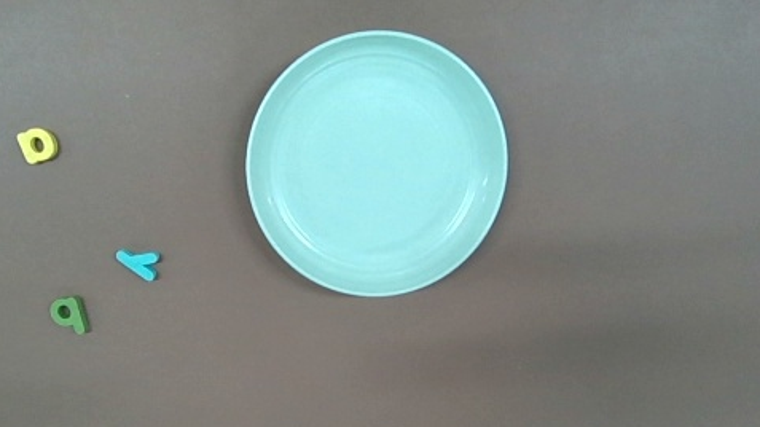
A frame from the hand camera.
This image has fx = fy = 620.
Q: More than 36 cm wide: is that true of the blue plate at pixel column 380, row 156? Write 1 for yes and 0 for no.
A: 0
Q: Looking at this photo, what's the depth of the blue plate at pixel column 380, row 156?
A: approx. 48.5 cm
